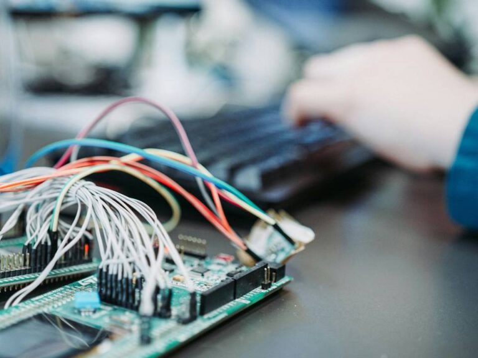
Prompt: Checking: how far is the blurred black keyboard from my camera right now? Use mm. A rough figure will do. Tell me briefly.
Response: It's 564 mm away.

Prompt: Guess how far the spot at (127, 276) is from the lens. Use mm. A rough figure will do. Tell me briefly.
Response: Around 359 mm.

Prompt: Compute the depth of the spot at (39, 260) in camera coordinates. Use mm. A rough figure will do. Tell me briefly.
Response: The depth is 382 mm.

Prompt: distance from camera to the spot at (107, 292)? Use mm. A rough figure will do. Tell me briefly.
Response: Its depth is about 362 mm.

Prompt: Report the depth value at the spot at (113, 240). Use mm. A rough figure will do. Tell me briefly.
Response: The camera is 365 mm from the spot at (113, 240).

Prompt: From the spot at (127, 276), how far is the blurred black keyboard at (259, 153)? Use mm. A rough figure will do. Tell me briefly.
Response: About 225 mm.

